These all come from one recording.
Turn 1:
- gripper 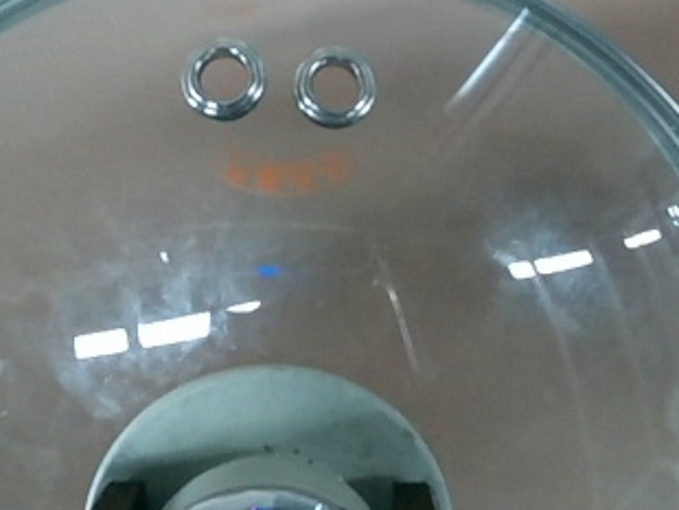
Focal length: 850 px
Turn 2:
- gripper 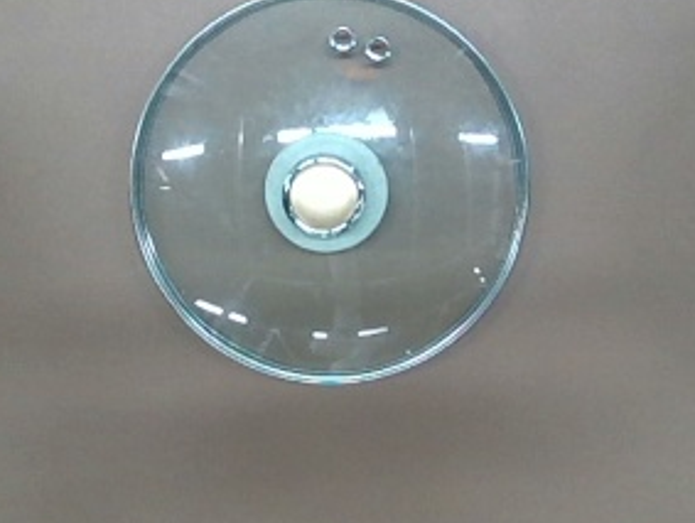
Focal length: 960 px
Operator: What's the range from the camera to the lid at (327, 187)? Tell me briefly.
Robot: Roughly 51.4 cm.
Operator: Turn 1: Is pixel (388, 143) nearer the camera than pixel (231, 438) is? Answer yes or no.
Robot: no
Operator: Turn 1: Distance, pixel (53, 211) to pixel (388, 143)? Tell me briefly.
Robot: 7.3 cm
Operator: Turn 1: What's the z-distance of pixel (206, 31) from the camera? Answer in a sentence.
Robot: I'd say 17.4 cm.
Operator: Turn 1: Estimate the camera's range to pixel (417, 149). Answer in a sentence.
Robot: I'd estimate 17.9 cm.
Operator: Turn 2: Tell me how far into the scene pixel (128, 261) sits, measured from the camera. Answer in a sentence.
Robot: That's 58.0 cm.
